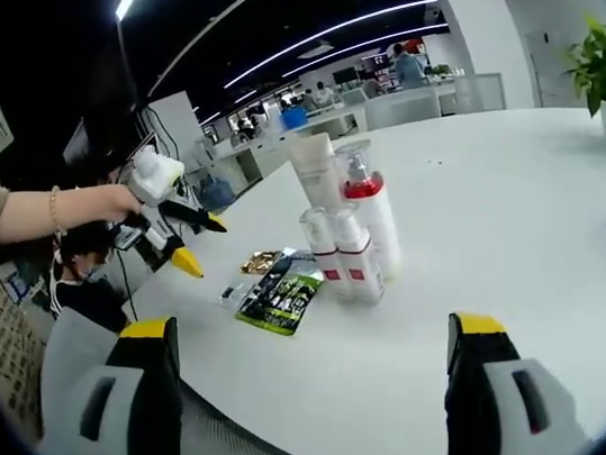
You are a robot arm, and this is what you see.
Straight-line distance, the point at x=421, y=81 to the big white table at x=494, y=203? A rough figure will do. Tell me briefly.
Approximately 3.7 metres.
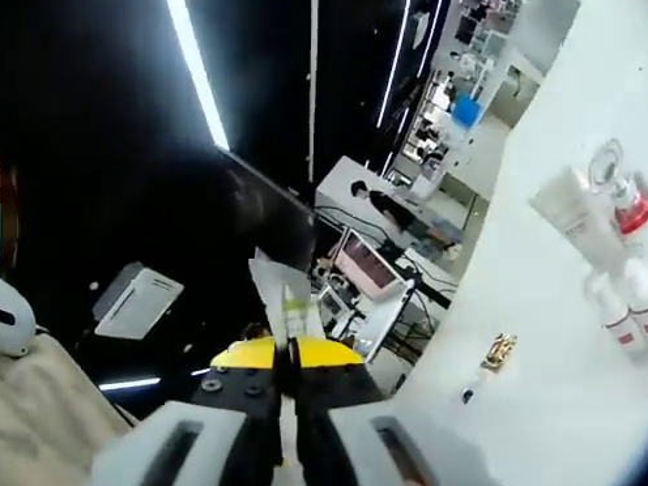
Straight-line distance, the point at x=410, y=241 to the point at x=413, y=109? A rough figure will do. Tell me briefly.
Approximately 3.2 metres.
